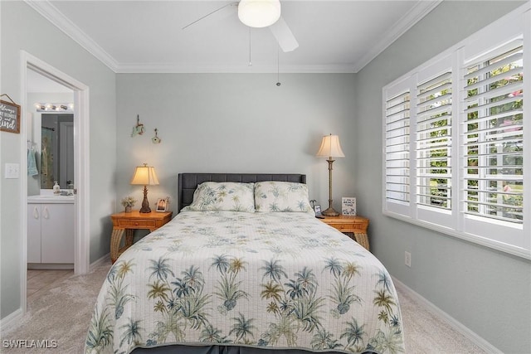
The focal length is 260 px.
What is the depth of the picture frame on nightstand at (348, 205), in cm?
361.5
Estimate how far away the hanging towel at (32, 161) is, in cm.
368.4
